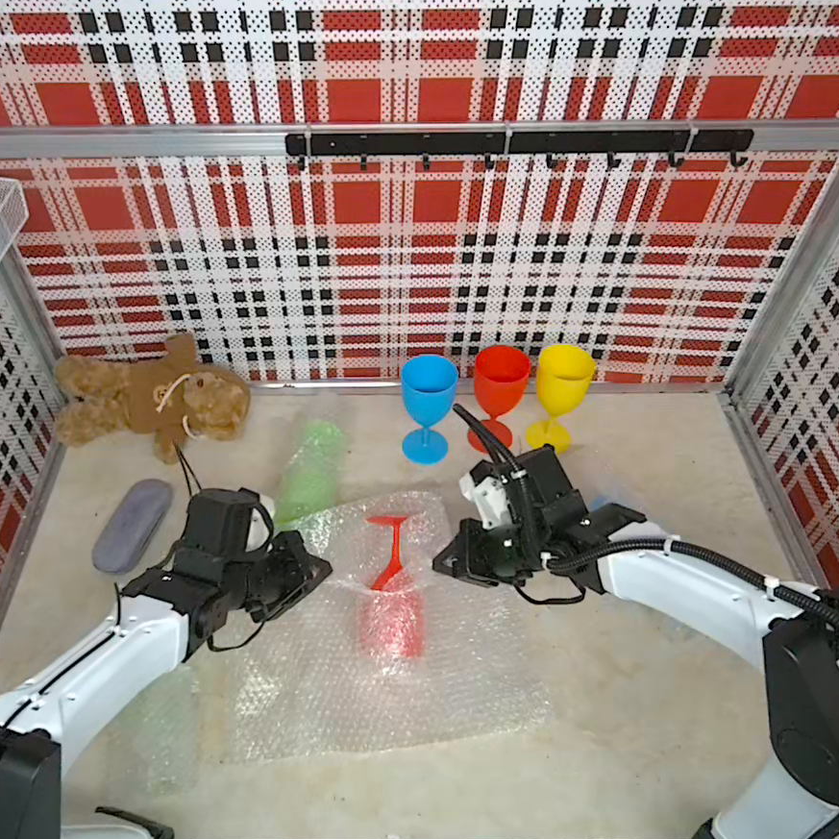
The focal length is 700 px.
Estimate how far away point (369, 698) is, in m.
0.870
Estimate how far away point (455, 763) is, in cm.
83.9
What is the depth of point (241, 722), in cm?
83.7
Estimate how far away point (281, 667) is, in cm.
87.4
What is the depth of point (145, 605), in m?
0.605
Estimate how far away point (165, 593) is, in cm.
62.5
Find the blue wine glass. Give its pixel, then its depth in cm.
(425, 446), 114.6 cm
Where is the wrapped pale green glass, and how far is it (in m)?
(164, 726), 0.787 m
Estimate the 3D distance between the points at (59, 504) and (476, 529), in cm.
66.8
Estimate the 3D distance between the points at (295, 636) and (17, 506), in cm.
53.2
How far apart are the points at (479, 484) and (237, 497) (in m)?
0.291
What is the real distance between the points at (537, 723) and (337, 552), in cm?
31.4
